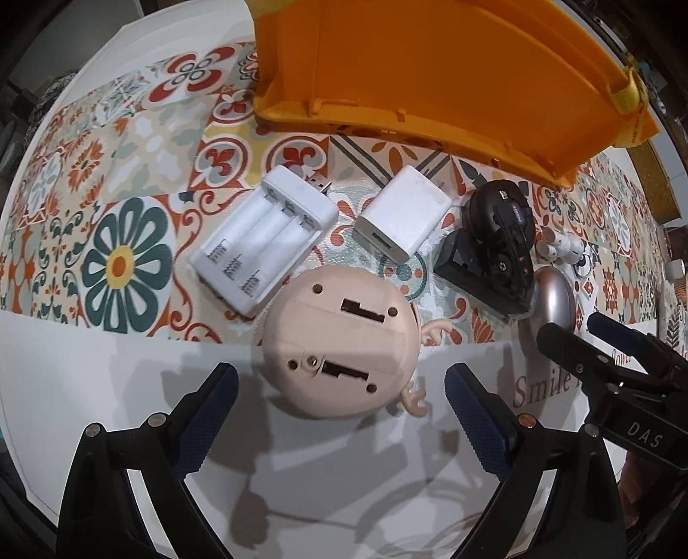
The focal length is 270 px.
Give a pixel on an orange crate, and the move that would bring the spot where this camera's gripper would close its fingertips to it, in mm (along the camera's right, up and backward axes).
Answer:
(430, 73), offset (52, 161, 24)

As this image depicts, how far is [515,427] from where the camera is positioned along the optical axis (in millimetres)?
62

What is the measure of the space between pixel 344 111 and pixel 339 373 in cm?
15.5

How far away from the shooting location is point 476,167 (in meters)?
0.17

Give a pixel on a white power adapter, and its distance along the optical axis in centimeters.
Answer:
(402, 219), 13.0 centimeters

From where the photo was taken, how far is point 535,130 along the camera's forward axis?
129 millimetres

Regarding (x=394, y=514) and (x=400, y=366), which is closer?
(x=400, y=366)

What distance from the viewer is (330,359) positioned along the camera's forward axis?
0.10 meters

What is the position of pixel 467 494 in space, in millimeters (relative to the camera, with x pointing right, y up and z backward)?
(95, -152, -138)

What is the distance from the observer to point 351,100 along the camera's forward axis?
0.14 metres

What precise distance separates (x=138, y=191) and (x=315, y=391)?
17.7 centimetres

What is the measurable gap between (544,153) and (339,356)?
0.23m

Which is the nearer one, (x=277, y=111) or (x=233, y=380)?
(x=233, y=380)

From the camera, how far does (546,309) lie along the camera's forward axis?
135 mm

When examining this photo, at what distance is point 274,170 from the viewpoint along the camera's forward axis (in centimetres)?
13.2

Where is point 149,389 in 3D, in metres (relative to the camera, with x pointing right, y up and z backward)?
(-0.118, -0.060, -0.124)

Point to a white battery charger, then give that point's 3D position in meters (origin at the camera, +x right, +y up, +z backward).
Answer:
(262, 241), at (-0.042, 0.027, -0.136)

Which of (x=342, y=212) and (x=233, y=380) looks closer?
(x=233, y=380)

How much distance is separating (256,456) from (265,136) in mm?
203

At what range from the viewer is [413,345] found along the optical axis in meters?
0.11
